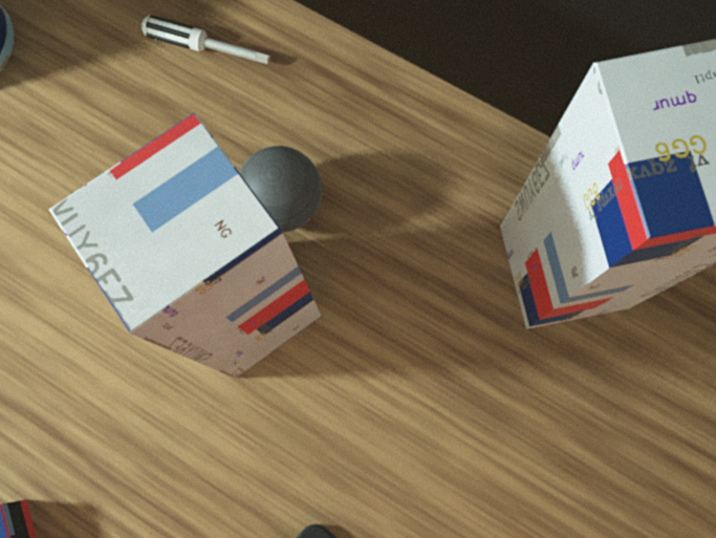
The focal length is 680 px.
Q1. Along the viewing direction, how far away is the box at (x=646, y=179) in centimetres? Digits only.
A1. 25.4

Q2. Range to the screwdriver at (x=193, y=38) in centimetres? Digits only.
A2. 49.5

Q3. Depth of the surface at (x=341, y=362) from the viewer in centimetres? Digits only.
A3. 45.0

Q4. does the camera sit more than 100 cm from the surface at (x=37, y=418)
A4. Nope.

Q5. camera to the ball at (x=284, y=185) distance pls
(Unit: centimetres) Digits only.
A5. 42.3

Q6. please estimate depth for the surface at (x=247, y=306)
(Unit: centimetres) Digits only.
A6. 32.8

